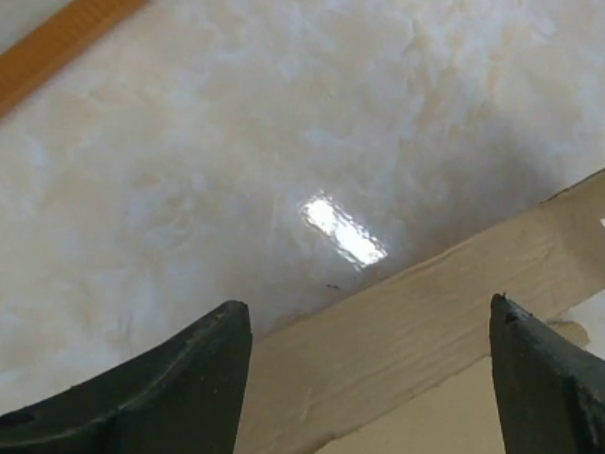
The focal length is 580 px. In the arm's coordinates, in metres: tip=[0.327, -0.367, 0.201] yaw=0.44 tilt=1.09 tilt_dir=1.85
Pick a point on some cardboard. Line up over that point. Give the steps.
Cardboard: at (344, 365)
Where the gripper would land: (305, 330)
Error right in the picture ≈ 0.016 m
Error up in the picture ≈ -0.014 m
Picture right, in the arm's axes = (cos(yaw), sin(yaw)) = (cos(0.44), sin(0.44)) = (0.905, 0.426)
Picture up, in the arm's axes = (-sin(yaw), cos(yaw)) = (-0.426, 0.905)
Move = error right · picture right + error up · picture up = 0.016 · (0.905, 0.426) + (-0.014) · (-0.426, 0.905) = (0.020, -0.006) m
Goal = tip + move = (0.327, -0.367) + (0.020, -0.006) = (0.347, -0.373) m
Distance to move = √(0.020² + (-0.006)²) = 0.021 m
Lined up to begin with (within 0.02 m)? 0.021 ≥ 0.02, so no
